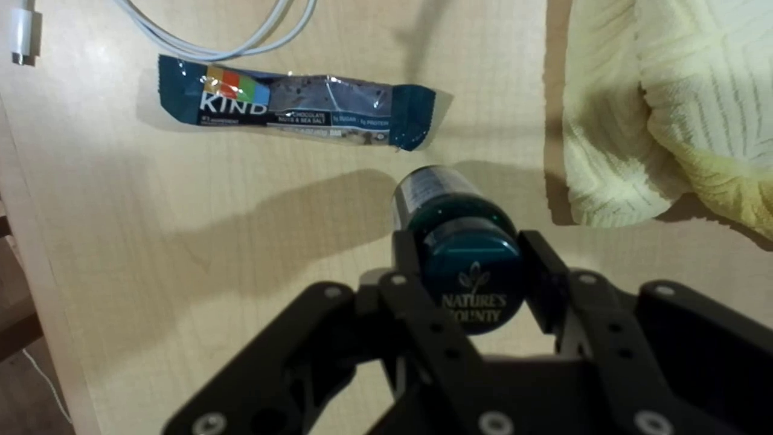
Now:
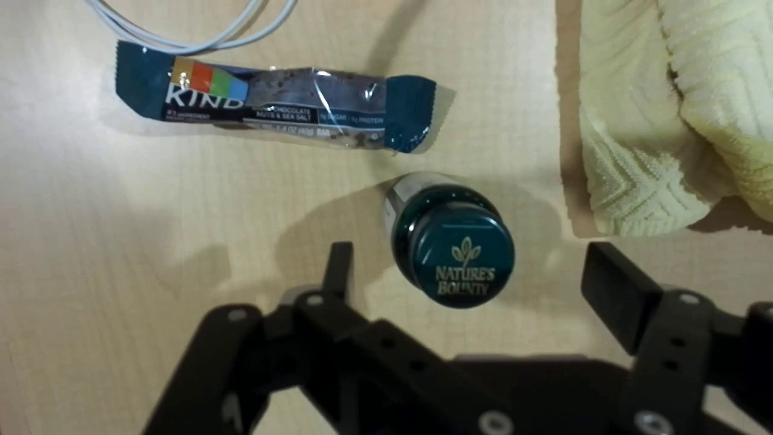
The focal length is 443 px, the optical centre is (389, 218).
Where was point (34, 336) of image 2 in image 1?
[85, 301]
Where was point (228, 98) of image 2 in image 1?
[253, 104]
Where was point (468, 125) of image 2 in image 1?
[464, 125]
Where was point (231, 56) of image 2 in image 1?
[254, 61]
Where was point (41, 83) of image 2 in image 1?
[86, 84]
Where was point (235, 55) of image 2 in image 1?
[257, 60]
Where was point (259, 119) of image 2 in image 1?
[280, 123]
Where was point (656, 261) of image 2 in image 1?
[623, 246]
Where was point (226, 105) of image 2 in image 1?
[252, 111]
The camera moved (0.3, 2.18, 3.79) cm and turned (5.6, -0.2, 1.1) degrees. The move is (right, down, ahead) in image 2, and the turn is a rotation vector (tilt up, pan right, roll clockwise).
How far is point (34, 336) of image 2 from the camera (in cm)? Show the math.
In image 1: (85, 301)
Lens distortion: small
Without the rotation = (85, 301) rotated by (-5.6, 0.2, -1.1) degrees = (82, 353)
Disparity in x = 82 - 34 = 48 px
Pixels from centre = 82 - 389 = -307 px
Depth = (focal length × move right - pixels from centre × move ahead) / disparity = (443 × 0.3 - (-307) × 3.79) / 48 = (132.9 - (-1163.53)) / 48 = 1296.43 / 48 = 27.0 cm
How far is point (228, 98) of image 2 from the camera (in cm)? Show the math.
In image 1: (253, 104)
Lens distortion: small
Without the rotation = (253, 104) rotated by (-5.6, 0.2, -1.1) degrees = (256, 152)
Disparity in y = 152 - 98 = 54 px
Pixels from centre = 152 - 218 = -66 px
Depth = (focal length × move down - pixels from centre × move ahead) / disparity = (443 × 2.18 - (-66) × 3.79) / 54 = (965.74 - (-250.14)) / 54 = 1215.88 / 54 = 22.5 cm
